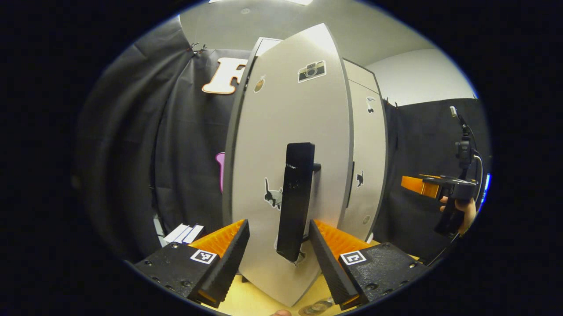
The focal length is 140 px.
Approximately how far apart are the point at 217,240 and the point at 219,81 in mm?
738

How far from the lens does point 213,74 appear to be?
1.768 ft

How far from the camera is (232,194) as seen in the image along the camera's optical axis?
0.952ft

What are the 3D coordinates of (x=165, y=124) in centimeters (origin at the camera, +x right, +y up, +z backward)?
(-49.8, 17.7, -43.6)

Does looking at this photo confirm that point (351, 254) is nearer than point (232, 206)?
Yes

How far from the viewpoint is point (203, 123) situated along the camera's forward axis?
55.5 centimetres

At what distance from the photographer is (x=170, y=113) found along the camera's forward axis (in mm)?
450

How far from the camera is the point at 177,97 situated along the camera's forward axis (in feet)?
1.52

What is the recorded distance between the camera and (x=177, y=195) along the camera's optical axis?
1.654ft

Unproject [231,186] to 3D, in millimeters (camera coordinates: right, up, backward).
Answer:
(-109, -64, -292)

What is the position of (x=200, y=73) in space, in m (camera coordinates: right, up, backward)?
(-0.422, 0.526, -0.515)

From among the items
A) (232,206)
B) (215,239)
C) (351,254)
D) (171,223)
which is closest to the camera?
(351,254)

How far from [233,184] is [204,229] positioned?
0.36 metres

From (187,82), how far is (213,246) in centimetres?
79.0

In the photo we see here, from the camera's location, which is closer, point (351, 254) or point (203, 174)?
point (351, 254)

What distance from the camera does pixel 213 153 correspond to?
585mm

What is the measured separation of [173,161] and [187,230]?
13.23 inches

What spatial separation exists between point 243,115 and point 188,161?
0.43 meters

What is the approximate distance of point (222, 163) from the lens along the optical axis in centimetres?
60.4

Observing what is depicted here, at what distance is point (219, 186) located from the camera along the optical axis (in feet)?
1.99

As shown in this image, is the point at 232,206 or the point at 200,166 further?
the point at 200,166

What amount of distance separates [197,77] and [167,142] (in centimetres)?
41.5

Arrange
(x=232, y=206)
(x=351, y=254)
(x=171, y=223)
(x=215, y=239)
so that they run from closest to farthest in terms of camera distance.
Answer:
(x=351, y=254) < (x=215, y=239) < (x=232, y=206) < (x=171, y=223)
